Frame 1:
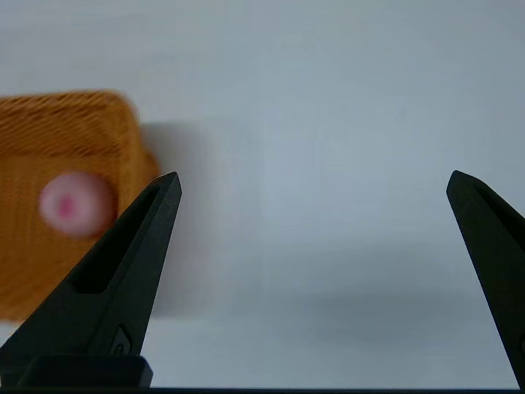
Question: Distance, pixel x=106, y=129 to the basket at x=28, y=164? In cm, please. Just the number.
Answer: 15

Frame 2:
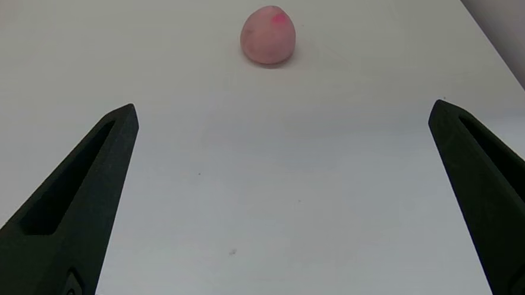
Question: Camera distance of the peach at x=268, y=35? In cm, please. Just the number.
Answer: 39

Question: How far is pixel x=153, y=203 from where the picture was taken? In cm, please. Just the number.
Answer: 29

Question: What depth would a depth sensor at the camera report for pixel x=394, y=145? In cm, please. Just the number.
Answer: 33

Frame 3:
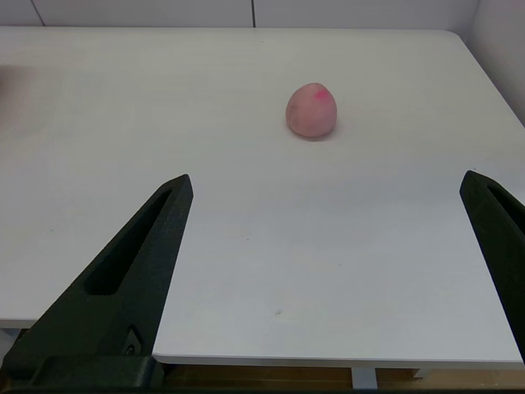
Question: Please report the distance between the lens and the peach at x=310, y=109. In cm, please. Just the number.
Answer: 39

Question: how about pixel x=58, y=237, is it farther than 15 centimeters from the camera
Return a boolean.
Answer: true

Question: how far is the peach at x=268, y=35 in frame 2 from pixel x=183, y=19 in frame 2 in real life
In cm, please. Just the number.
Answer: 14

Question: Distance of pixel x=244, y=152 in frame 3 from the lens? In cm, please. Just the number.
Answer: 40

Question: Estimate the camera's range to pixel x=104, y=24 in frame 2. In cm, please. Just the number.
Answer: 46

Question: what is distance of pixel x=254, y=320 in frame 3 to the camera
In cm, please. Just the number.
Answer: 26

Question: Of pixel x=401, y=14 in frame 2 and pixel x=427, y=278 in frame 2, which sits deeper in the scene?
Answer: pixel x=401, y=14 in frame 2

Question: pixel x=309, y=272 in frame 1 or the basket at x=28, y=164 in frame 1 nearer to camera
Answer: pixel x=309, y=272 in frame 1

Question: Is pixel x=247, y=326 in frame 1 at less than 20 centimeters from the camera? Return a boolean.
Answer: false

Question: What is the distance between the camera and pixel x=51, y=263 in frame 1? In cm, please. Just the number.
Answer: 41

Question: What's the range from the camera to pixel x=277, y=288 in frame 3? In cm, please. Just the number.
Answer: 28

